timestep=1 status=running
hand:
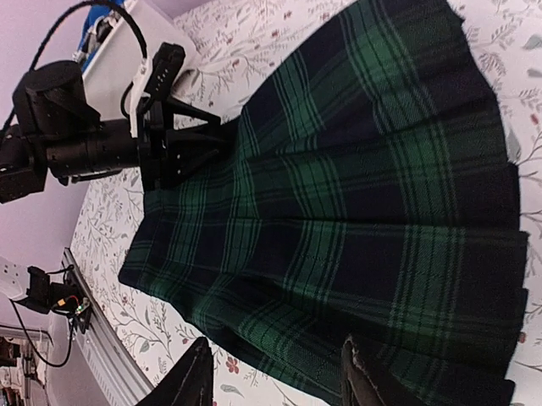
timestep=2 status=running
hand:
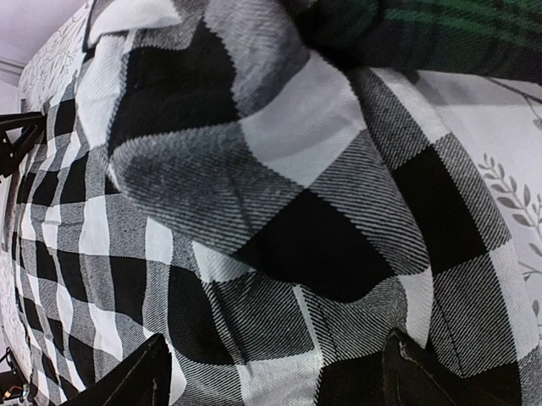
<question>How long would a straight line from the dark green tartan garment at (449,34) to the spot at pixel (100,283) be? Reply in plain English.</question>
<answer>That's roughly 220 mm.</answer>
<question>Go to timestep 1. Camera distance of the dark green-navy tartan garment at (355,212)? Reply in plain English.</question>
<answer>200 mm, roughly.</answer>
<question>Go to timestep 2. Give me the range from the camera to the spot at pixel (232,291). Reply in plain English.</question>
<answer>Somewhere near 101 mm.</answer>
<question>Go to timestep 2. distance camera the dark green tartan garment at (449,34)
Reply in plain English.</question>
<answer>Roughly 57 mm.</answer>
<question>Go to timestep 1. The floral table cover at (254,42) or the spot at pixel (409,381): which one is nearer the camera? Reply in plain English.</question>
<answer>The spot at pixel (409,381).</answer>
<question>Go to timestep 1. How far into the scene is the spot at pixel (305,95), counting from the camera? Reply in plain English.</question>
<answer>It's roughly 212 mm from the lens.</answer>
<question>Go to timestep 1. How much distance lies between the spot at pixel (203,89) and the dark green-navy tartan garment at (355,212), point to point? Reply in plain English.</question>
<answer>346 mm or so.</answer>
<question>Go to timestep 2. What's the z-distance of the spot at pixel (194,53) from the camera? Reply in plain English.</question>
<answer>69 mm from the camera.</answer>
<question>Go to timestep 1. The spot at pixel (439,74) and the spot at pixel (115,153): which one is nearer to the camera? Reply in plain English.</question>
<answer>The closer one is the spot at pixel (439,74).</answer>
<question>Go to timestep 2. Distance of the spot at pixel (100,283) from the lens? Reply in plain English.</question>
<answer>166 mm, roughly.</answer>
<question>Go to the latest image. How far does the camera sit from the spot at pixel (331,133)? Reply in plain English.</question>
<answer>About 75 mm from the camera.</answer>
